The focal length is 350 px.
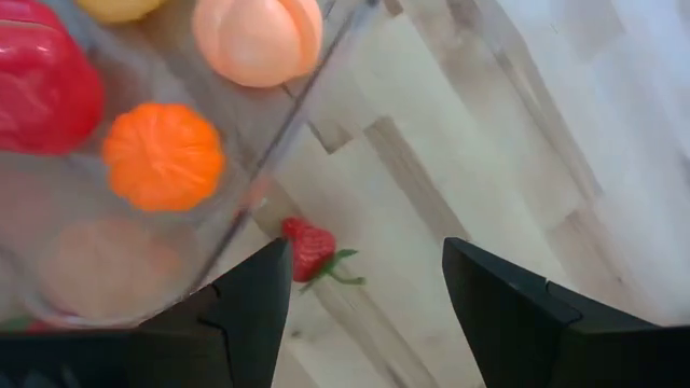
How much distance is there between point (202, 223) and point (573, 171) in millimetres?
242

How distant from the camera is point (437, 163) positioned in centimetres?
22.0

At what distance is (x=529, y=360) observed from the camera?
6.9cm

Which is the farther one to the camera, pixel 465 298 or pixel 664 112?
pixel 664 112

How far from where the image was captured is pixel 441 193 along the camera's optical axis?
0.221 meters

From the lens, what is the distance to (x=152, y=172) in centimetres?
15.3

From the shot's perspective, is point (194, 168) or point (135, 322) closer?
point (194, 168)

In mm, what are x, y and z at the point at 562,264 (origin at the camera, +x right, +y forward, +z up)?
(151, 241, -50)

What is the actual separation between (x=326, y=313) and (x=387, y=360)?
0.052m

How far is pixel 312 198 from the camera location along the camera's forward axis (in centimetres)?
20.6

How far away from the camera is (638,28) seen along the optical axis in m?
0.242

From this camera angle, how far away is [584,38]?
0.234 m

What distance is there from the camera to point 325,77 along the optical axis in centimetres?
20.4

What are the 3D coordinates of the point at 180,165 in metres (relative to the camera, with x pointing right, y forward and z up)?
(-0.073, 0.156, 0.012)

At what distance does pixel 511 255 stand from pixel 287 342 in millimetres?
155

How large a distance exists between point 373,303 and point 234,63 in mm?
156

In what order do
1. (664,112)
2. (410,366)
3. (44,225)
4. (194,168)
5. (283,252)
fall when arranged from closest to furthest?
(283,252) → (194,168) → (44,225) → (410,366) → (664,112)
